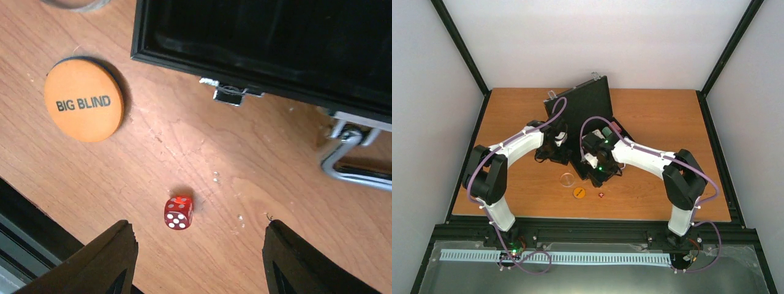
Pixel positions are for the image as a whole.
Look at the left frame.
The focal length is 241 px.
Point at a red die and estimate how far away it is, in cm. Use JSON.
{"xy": [178, 212], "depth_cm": 14.7}
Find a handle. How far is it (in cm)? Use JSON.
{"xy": [361, 177], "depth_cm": 12.8}
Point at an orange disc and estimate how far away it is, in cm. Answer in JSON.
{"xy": [83, 100], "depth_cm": 13.7}
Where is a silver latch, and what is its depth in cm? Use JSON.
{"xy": [229, 93], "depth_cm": 10.1}
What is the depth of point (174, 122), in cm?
14.2
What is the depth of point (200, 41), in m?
0.091
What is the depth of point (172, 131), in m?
0.144
